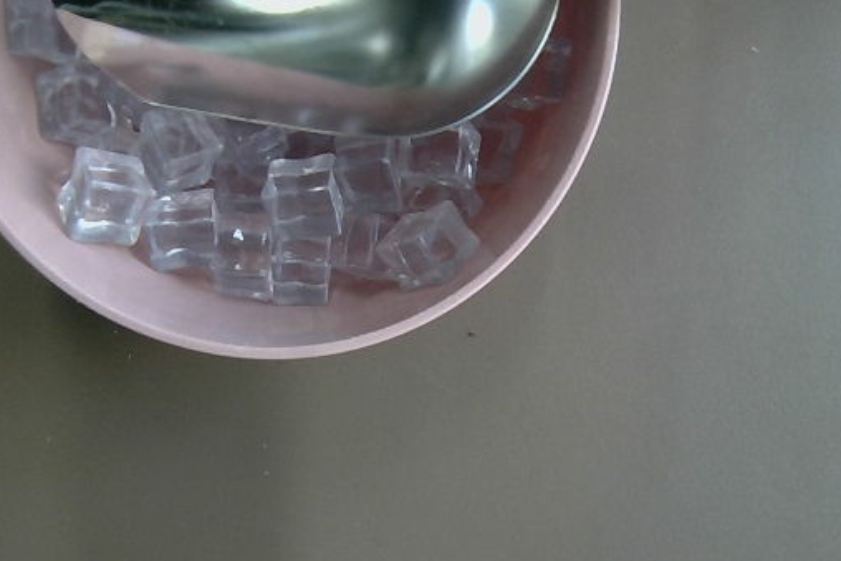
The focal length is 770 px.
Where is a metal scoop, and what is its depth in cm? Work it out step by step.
Position in the image: (328, 53)
Edge pixels: (86, 54), (535, 54)
Apparent span = 535 − 86 = 449 px
Physical span ≈ 13.8 cm
Depth = focal length × physical span / apparent span = 770 × 13.8 / 449 = 23.7 cm
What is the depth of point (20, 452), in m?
0.325
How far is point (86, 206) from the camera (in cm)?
24.9
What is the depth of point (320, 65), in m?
0.224
